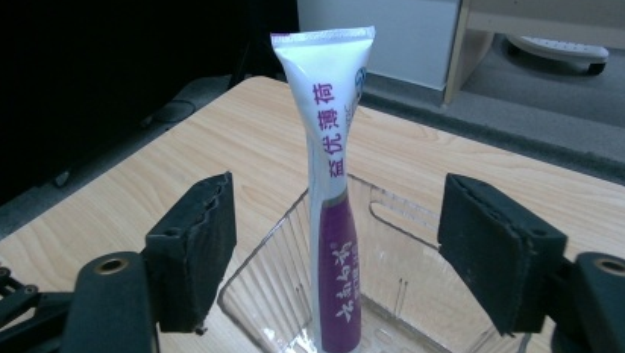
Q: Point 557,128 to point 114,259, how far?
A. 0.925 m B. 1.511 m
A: B
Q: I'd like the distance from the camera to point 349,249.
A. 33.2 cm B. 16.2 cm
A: B
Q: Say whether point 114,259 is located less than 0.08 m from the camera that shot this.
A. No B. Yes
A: B
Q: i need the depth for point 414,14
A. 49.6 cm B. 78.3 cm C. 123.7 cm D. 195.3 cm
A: C
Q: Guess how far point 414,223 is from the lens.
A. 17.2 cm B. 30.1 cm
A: A
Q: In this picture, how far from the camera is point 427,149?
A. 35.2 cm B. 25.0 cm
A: A
